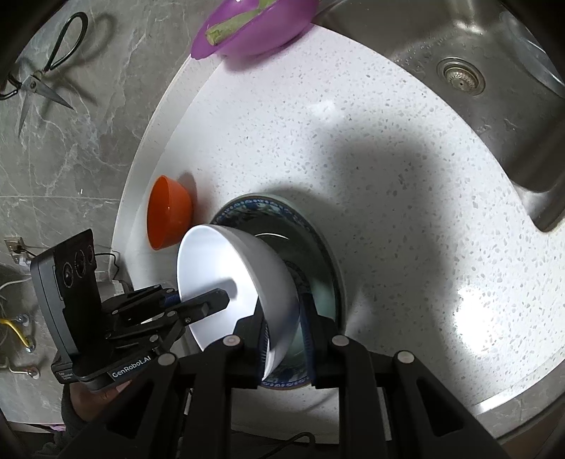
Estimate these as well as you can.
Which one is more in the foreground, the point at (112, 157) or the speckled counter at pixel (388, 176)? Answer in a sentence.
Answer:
The point at (112, 157) and the speckled counter at pixel (388, 176) differ in depth, and the closer of them is the speckled counter at pixel (388, 176).
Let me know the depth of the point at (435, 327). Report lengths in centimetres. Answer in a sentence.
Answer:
From the viewpoint of this photo, the point at (435, 327) is 10.9 centimeters away.
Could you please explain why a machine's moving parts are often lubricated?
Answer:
Lubrication reduces friction and wear between the parts as they move.
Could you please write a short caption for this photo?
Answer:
A robotic gripper holds a white bowl over a patterned dish on a speckled counter beside a sink.
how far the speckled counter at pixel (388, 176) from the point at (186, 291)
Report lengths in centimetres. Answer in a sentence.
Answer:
The straight-line distance between the speckled counter at pixel (388, 176) and the point at (186, 291) is 18.4 centimeters.
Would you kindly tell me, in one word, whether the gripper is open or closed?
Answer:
Closed
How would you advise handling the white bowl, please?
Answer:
Grip the rim gently but securely.
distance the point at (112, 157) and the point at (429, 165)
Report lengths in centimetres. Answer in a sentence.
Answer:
The straight-line distance between the point at (112, 157) and the point at (429, 165) is 55.3 centimeters.
